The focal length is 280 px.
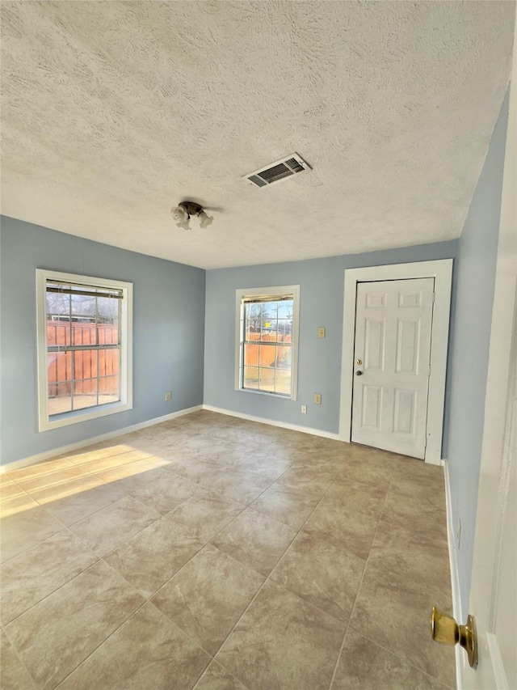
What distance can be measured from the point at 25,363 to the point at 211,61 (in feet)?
9.60

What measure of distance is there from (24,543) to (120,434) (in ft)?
5.86

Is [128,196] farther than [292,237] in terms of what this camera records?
No

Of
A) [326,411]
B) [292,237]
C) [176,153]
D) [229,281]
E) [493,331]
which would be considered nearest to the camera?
[493,331]

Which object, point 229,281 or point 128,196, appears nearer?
point 128,196

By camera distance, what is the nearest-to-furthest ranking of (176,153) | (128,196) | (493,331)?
(493,331)
(176,153)
(128,196)

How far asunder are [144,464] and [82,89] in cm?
282

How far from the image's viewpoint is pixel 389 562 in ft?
5.45

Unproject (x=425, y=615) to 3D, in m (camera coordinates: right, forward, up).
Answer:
(0.82, 1.35, -1.32)

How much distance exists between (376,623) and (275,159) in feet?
7.91

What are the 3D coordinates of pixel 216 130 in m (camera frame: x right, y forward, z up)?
(-0.20, 1.33, 1.03)

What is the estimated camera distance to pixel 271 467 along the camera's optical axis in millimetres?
2775

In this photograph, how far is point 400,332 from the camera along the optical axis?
3053mm

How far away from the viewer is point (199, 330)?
179 inches

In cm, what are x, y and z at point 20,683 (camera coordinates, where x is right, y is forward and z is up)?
(-91, 106, -130)

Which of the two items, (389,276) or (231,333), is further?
(231,333)

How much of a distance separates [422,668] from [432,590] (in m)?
0.42

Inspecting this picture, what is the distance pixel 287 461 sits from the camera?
2920mm

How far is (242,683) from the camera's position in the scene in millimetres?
1082

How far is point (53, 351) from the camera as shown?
9.68 feet

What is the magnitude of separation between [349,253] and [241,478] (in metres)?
2.78

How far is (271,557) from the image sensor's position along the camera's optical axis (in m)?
1.67

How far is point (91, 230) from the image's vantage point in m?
2.80
